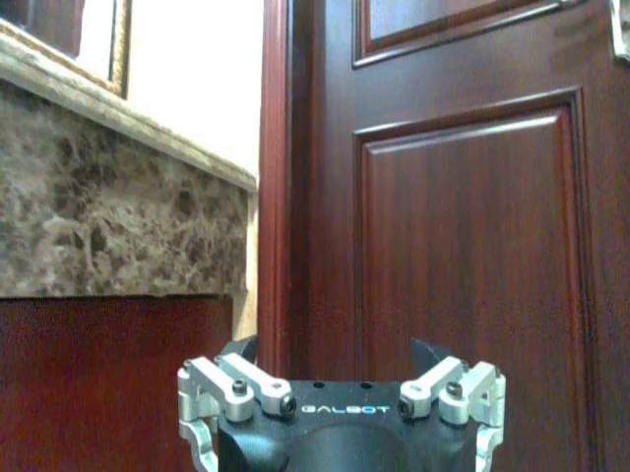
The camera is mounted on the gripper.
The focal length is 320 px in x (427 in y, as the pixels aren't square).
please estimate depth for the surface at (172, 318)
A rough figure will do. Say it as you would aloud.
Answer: sixty-two centimetres
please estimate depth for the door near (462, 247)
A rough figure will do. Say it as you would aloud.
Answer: sixty-eight centimetres
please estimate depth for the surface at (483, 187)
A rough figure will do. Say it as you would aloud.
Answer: sixty-seven centimetres
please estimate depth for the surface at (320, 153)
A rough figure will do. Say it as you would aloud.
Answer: eighty-four centimetres
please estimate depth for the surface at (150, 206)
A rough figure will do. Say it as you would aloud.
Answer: fifty-three centimetres
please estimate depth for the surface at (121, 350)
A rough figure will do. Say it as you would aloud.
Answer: fifty-two centimetres
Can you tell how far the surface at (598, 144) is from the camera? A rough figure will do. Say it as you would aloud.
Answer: fifty-nine centimetres
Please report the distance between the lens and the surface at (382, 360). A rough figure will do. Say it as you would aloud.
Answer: seventy-three centimetres
